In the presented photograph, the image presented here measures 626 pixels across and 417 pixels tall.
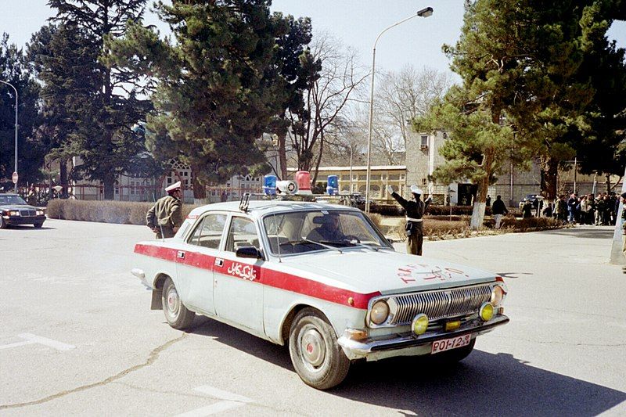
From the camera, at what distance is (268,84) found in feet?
110

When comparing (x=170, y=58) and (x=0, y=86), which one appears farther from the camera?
(x=0, y=86)

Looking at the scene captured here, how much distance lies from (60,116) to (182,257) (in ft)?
148

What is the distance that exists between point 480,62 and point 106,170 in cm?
2829

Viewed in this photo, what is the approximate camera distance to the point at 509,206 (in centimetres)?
5262

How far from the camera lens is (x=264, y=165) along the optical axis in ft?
109

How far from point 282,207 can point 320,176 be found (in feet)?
182

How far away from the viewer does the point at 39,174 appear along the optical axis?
52.0 meters

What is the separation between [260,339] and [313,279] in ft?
6.58

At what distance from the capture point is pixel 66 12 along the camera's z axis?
40.9 m

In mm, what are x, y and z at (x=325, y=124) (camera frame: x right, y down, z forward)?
(993, -6496, 42688)

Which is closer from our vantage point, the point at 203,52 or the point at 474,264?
the point at 474,264

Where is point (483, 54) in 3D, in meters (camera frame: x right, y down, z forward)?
(7.90, -7.16, 25.78)

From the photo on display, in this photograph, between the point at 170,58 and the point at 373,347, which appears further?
the point at 170,58

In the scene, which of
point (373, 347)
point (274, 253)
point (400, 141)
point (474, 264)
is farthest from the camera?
point (400, 141)

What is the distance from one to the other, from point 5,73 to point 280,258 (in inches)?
2277

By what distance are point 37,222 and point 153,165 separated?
58.8 feet

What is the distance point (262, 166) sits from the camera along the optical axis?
109ft

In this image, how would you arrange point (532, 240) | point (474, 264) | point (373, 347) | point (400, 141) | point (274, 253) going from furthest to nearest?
point (400, 141)
point (532, 240)
point (474, 264)
point (274, 253)
point (373, 347)

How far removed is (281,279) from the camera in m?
5.05

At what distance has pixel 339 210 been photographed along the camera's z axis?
6.22 metres

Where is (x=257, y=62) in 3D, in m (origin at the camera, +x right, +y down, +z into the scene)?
(-3.13, -8.27, 31.55)

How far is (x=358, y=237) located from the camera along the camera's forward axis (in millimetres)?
6195
